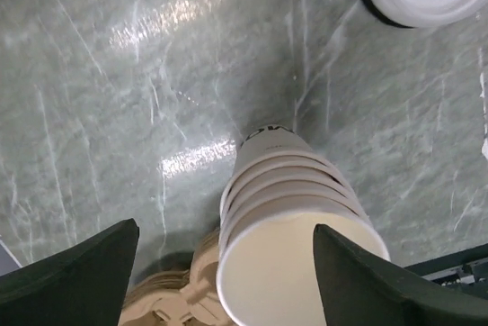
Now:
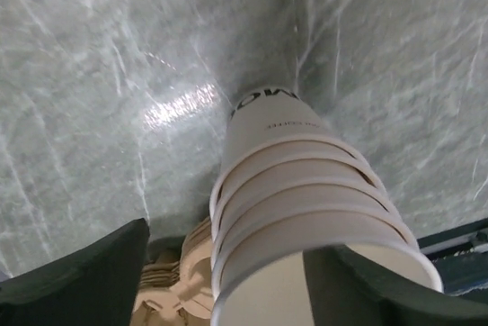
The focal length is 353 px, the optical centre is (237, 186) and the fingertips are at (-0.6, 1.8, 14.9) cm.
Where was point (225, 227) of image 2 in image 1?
[230, 214]
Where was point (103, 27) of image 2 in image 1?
[146, 70]
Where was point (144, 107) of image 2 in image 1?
[170, 134]
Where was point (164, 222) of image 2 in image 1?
[177, 237]
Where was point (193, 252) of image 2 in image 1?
[203, 256]
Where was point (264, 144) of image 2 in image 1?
[263, 157]
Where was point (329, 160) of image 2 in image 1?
[310, 168]
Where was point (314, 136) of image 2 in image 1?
[301, 153]
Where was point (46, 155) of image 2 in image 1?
[86, 171]
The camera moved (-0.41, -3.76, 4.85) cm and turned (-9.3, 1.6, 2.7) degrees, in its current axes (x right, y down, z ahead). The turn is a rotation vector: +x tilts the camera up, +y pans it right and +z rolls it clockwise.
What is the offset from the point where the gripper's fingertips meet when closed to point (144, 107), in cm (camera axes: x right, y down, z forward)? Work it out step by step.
Same point in image 1: (170, 134)
Lens distortion: small
Corrected for the turn = (170, 134) rotated by (9.3, -1.6, -2.7) degrees = (153, 77)
Disparity in y = 77 - 107 = -30 px
Pixels from centre = 77 - 186 = -109 px
Depth = (focal length * move down - pixels from centre * move ahead) / disparity = (353 * (-3.76) - (-109) * 4.85) / (-30) = (-1327.28 - (-528.65)) / (-30) = -798.63 / (-30) = 26.6 cm
Right of the camera = (x - centre x) * depth / focal length = (144 - 237) * 26.6 / 353 = -7.0 cm
Down from the camera = (y - centre y) * depth / focal length = (107 - 186) * 26.6 / 353 = -6.0 cm
Offset = (right, down, depth) - fingertips = (-7.0, -6.0, 26.6) - (-0.6, 1.8, 14.9) = (-6.4, -7.8, 11.7) cm
If I closed now, would that point be between the fingertips? no
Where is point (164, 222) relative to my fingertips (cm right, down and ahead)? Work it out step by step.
Same point in image 1: (177, 237)
Lens distortion: small
Corrected for the turn = (177, 237) rotated by (9.3, -1.6, -2.7) degrees = (169, 182)
Disparity in y = 182 - 222 = -40 px
Pixels from centre = 182 - 186 = -4 px
Depth = (focal length * move down - pixels from centre * move ahead) / disparity = (353 * (-3.76) - (-4) * 4.85) / (-40) = (-1327.28 - (-19.4)) / (-40) = -1307.88 / (-40) = 32.7 cm
Right of the camera = (x - centre x) * depth / focal length = (164 - 237) * 32.7 / 353 = -6.8 cm
Down from the camera = (y - centre y) * depth / focal length = (222 - 186) * 32.7 / 353 = 3.3 cm
Offset = (right, down, depth) - fingertips = (-6.8, 3.3, 32.7) - (-0.6, 1.8, 14.9) = (-6.2, 1.5, 17.8) cm
If I closed now, would that point be between the fingertips? no
